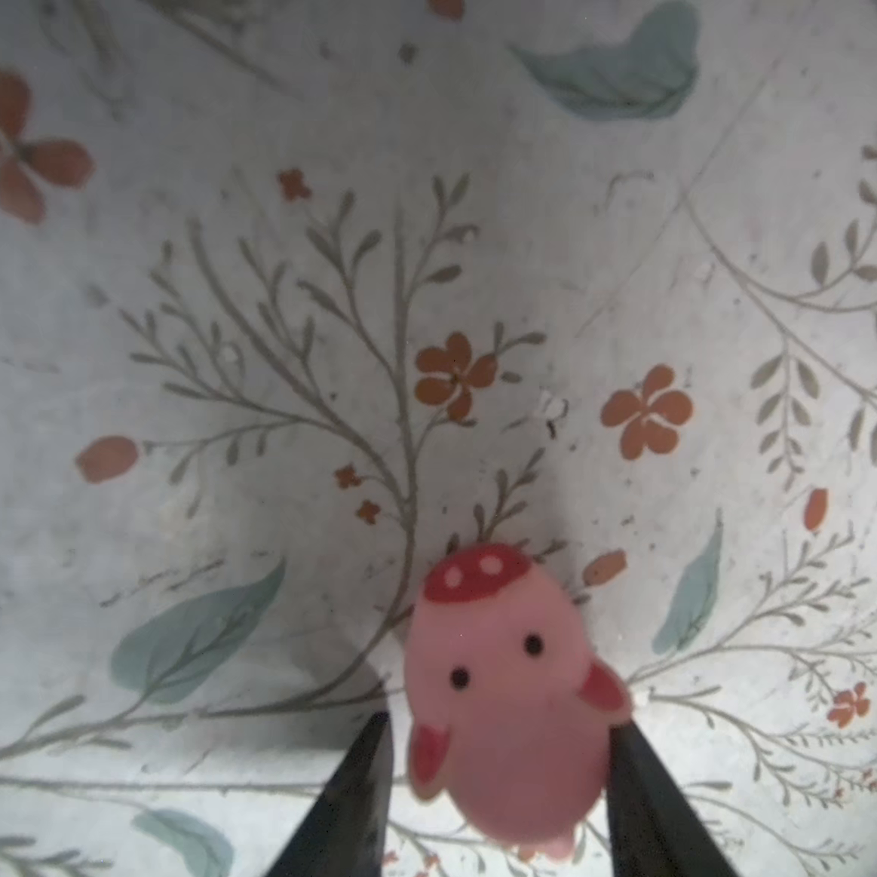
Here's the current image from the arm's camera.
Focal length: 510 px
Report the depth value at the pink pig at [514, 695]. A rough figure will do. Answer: ~8 cm.
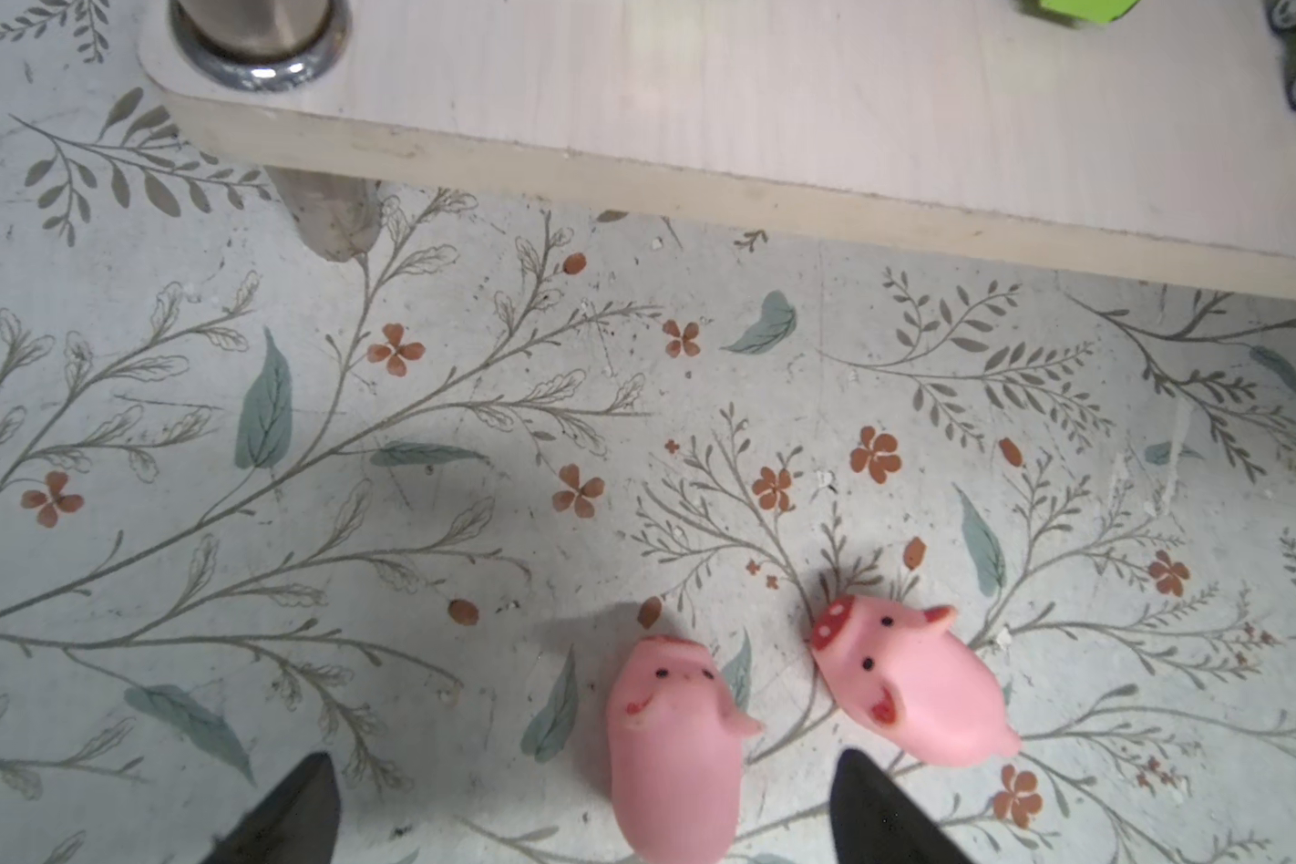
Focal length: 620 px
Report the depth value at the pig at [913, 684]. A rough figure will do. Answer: ~15 cm.
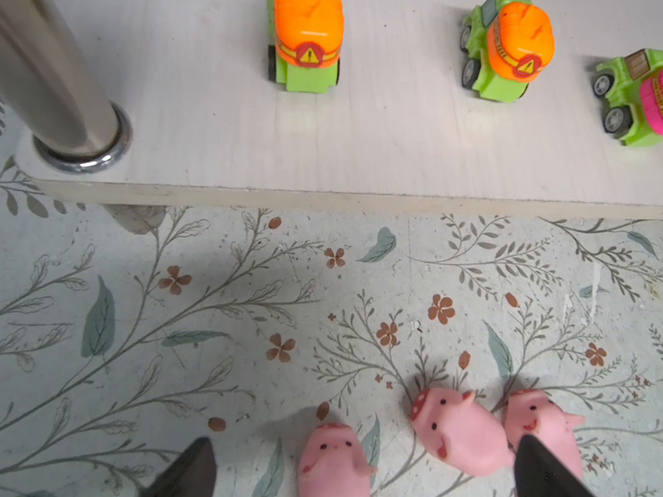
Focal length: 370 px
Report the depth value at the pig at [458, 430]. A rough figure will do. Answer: ~17 cm.
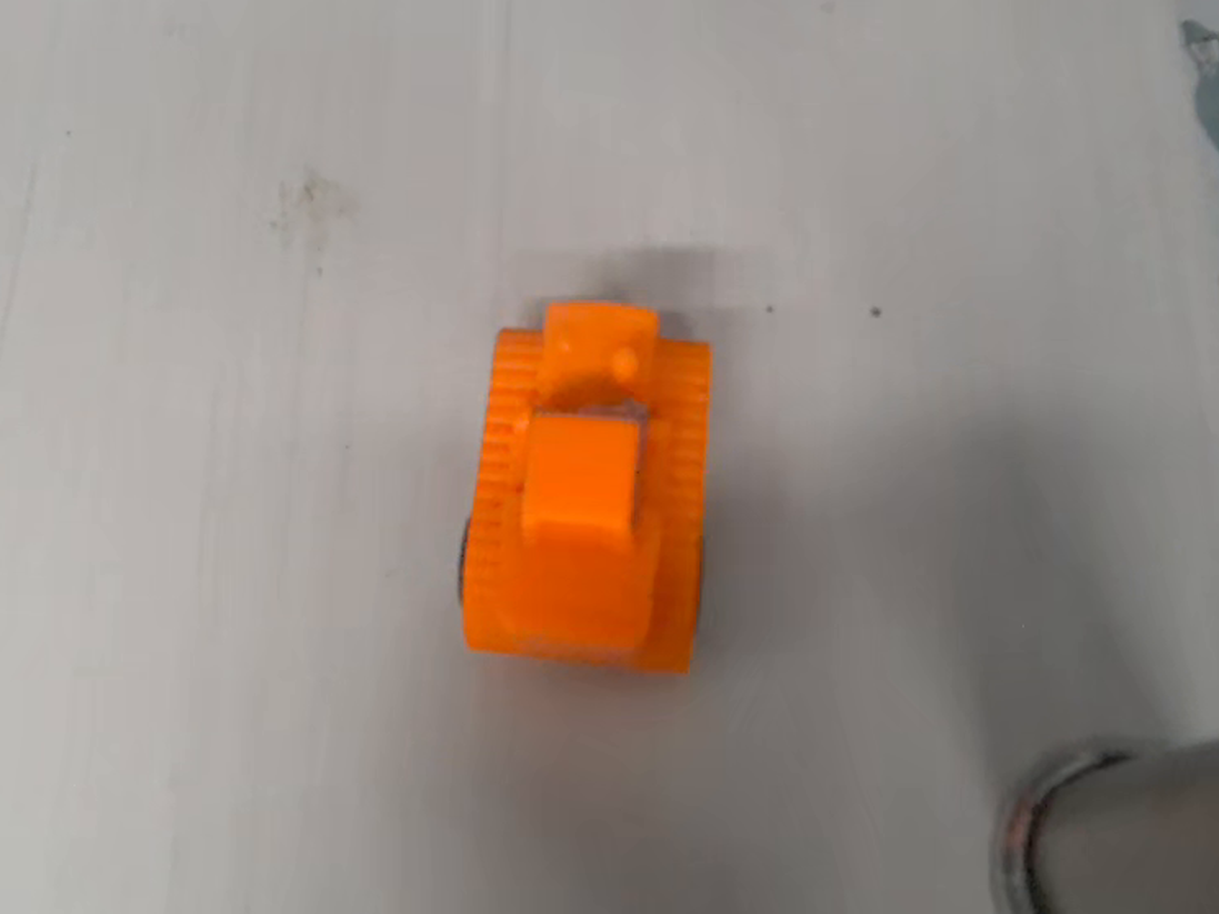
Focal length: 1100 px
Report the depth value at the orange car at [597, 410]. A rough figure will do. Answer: ~13 cm.
